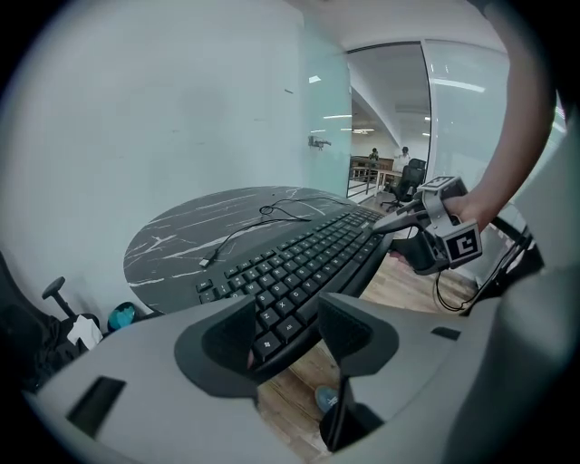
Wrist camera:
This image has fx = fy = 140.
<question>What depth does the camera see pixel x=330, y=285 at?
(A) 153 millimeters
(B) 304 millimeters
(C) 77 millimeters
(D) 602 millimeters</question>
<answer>(A) 153 millimeters</answer>
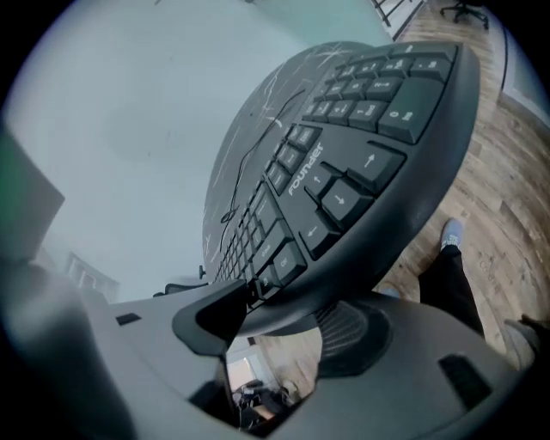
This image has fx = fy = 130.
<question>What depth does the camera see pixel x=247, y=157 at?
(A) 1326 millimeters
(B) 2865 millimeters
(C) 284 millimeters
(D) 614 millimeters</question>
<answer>(C) 284 millimeters</answer>
